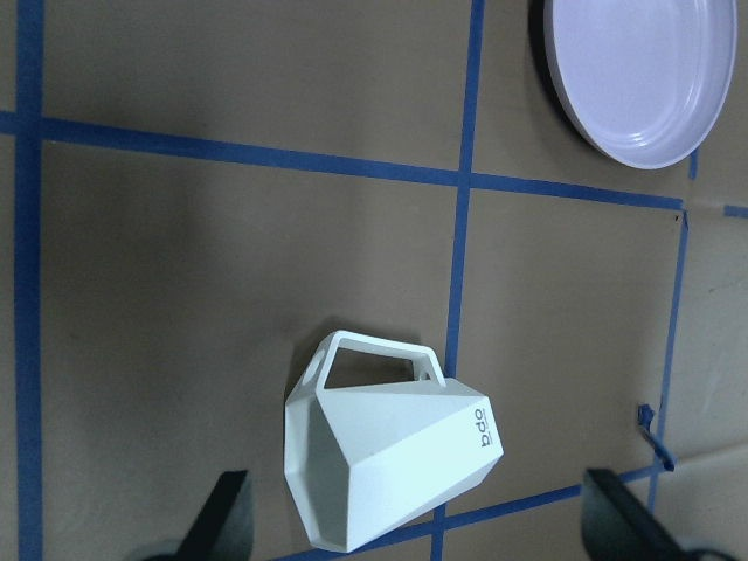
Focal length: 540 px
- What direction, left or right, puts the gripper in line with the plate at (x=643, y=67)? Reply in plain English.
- Measured against the claw, the plate at (x=643, y=67) lies right.
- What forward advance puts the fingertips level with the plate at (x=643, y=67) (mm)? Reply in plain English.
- To be level with the plate at (x=643, y=67), the gripper must still advance 280 mm.
